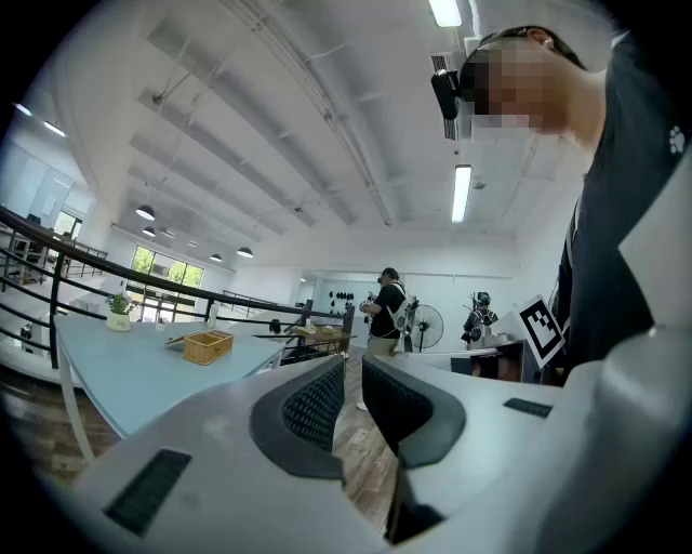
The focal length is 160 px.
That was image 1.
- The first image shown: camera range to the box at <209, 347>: 0.5 m
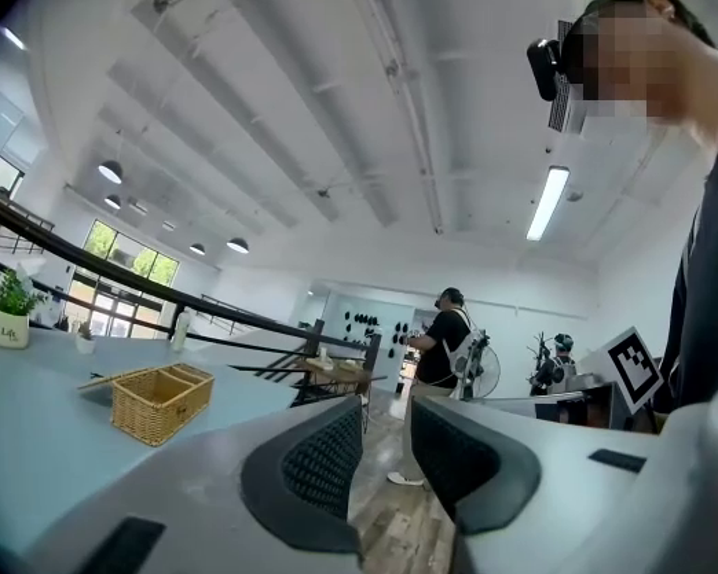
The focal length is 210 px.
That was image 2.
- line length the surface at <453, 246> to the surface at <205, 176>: 5.3 m
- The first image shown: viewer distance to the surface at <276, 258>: 5.3 m
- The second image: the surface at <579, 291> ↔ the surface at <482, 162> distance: 2.6 m
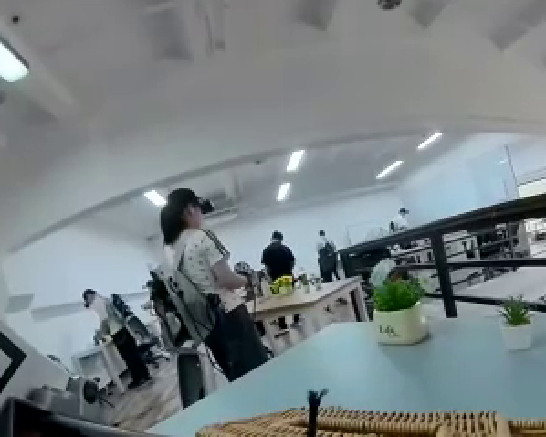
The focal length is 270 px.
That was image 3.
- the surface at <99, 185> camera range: 2.6 m
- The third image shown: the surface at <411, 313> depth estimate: 0.5 m
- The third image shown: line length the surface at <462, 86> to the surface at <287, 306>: 3.5 m
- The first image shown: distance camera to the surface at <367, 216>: 4.0 m
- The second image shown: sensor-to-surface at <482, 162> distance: 2.1 m
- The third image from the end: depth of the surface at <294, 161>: 2.5 m
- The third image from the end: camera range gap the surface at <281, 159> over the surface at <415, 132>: 1.0 m
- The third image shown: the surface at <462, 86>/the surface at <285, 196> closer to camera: the surface at <462, 86>
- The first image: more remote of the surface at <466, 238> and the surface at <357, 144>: the surface at <466, 238>
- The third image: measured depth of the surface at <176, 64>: 2.8 m
